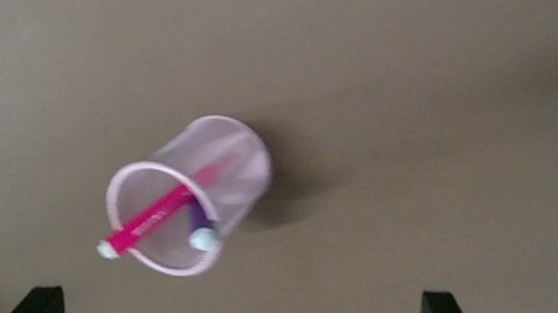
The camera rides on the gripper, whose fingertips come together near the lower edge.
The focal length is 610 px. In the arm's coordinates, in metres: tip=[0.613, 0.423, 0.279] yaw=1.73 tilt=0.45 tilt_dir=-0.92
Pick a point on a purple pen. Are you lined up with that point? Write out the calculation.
Purple pen: at (203, 237)
Where the gripper would land: (432, 49)
Error right in the picture: about -0.125 m
Error up in the picture: about -0.114 m
Picture right, in the arm's axes = (cos(yaw), sin(yaw)) = (cos(1.73), sin(1.73)) = (-0.159, 0.987)
Picture up, in the arm's axes = (-sin(yaw), cos(yaw)) = (-0.987, -0.159)
Move = error right * picture right + error up * picture up = -0.125 * (-0.159, 0.987) + (-0.114) * (-0.987, -0.159) = (0.132, -0.105) m
New position = tip + move = (0.613, 0.423) + (0.132, -0.105) = (0.745, 0.318) m
Length of the move = sqrt(0.132^2 + (-0.105)^2) = 0.169 m
Lined up (within 0.02 m)? 0.169 >= 0.02, so no
